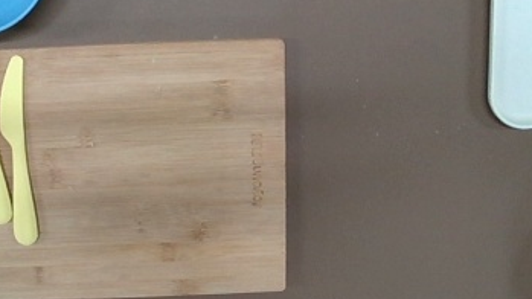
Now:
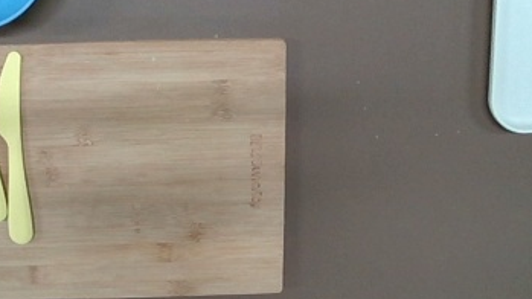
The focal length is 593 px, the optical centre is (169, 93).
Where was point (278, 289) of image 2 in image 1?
[281, 287]
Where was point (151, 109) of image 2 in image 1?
[152, 110]
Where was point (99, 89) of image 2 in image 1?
[101, 91]
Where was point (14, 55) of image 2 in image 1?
[16, 59]
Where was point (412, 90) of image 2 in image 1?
[411, 88]
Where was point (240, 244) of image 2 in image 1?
[242, 243]
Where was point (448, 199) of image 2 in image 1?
[450, 195]
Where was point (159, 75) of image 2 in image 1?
[159, 76]
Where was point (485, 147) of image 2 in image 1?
[486, 143]
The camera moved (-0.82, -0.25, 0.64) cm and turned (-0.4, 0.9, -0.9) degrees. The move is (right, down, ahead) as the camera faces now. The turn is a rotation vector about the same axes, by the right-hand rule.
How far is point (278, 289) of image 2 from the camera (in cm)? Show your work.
Same point in image 1: (281, 287)
Lens distortion: small
Corrected for the turn = (281, 287) rotated by (0.4, -0.9, 0.9) degrees = (268, 284)
Shift in x = 268 − 278 = -10 px
Pixels from centre = 268 − 169 = 99 px
Depth = (focal length × move right − pixels from centre × move ahead) / shift = (593 × (-0.82) − 99 × 0.64) / (-10) = (-486.26 − 63.36) / (-10) = -549.62 / (-10) = 55.0 cm
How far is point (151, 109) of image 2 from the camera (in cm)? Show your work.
Same point in image 1: (152, 110)
Lens distortion: small
Corrected for the turn = (152, 110) rotated by (0.4, -0.9, 0.9) degrees = (142, 106)
Shift in x = 142 − 151 = -9 px, too small to triangulate
Depth by eye ≈ 52.5 cm
